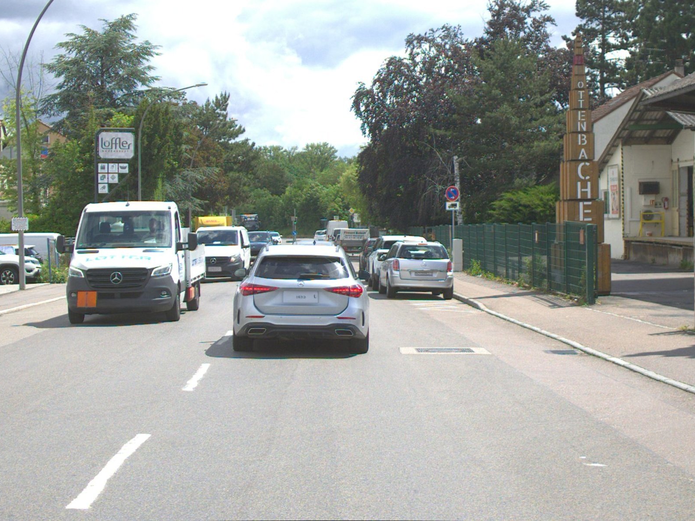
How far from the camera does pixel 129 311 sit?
27451 mm

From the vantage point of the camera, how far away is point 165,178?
78.7 m

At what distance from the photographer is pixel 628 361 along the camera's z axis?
752 inches

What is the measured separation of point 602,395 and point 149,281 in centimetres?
1329

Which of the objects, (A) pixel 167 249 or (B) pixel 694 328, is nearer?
(B) pixel 694 328

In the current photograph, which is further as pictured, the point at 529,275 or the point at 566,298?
the point at 529,275

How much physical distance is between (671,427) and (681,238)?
45673 millimetres

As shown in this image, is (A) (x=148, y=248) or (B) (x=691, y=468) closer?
(B) (x=691, y=468)

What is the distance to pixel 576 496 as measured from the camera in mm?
9065

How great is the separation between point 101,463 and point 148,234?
63.2 ft

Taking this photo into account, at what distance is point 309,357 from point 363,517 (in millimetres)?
10942

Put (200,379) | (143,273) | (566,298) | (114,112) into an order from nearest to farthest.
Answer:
(200,379) → (143,273) → (566,298) → (114,112)

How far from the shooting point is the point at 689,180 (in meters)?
62.2

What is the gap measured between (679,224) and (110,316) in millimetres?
38520

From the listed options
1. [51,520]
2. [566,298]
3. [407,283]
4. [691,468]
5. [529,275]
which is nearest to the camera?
[51,520]

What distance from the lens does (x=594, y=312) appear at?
98.5ft

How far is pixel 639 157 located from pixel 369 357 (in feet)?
148

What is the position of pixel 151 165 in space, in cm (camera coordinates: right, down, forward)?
(-1034, -499, 7845)

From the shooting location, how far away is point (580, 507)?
8615 millimetres

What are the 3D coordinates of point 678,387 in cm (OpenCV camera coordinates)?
(352, 134, 1589)

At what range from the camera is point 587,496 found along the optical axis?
9.07m

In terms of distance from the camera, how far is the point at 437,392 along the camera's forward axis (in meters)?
15.4

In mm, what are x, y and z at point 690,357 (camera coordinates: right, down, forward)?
(4415, 1237, 19230)
